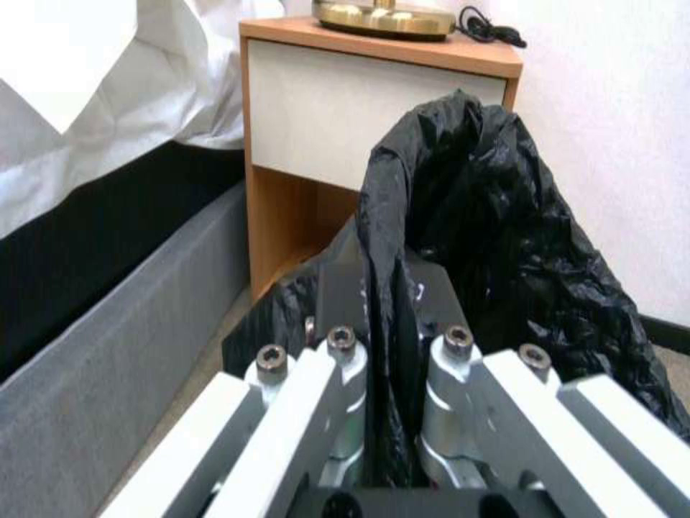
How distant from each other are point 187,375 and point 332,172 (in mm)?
387

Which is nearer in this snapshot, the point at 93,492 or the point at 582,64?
the point at 93,492

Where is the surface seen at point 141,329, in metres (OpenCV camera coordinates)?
(-0.284, 0.075, 0.491)

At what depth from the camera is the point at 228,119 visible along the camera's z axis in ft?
1.920

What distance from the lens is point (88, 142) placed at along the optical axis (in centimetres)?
34.9

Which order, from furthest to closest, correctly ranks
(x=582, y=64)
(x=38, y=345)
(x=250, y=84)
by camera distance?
(x=582, y=64) → (x=250, y=84) → (x=38, y=345)

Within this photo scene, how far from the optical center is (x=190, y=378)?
633 millimetres

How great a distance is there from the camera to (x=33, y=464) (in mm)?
359

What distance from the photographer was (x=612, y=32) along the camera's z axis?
58.0 centimetres

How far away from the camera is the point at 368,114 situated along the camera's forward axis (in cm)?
42.3

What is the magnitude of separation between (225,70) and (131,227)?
23.0cm

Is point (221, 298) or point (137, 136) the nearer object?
point (137, 136)

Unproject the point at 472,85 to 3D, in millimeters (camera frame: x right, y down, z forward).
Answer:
(137, -137, 373)

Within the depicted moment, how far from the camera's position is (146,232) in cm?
51.1

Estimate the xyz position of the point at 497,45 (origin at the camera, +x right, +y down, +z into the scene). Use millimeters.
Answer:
(217, -224, 494)

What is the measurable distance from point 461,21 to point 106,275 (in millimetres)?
635

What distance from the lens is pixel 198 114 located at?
46.6 cm

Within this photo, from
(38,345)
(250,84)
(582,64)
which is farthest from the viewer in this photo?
(582,64)

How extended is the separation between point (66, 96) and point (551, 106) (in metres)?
0.709

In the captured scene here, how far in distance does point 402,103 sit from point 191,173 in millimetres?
376

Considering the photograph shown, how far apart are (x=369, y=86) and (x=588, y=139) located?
1.572 feet

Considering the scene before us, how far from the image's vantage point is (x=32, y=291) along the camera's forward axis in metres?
0.359

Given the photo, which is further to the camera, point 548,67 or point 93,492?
point 548,67
